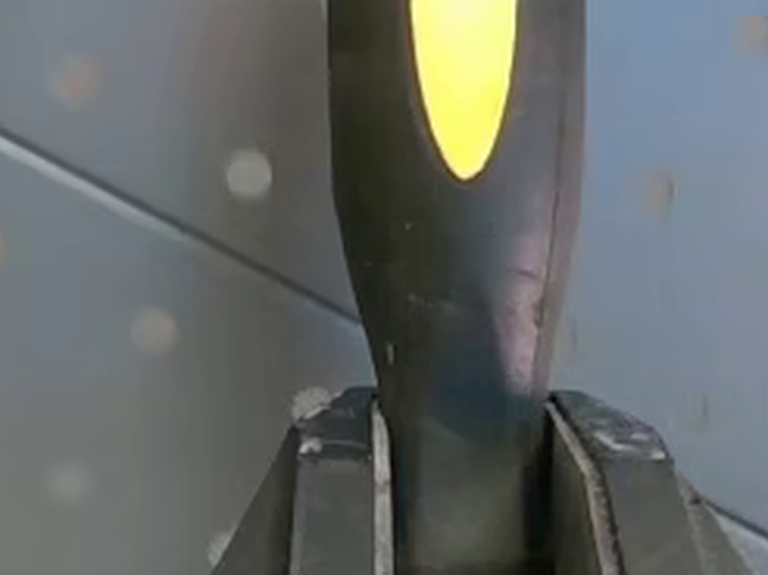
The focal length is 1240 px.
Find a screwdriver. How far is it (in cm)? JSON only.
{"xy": [451, 85], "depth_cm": 10.9}
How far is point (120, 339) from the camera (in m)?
0.166
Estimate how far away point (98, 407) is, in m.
0.169
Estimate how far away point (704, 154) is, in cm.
16.9
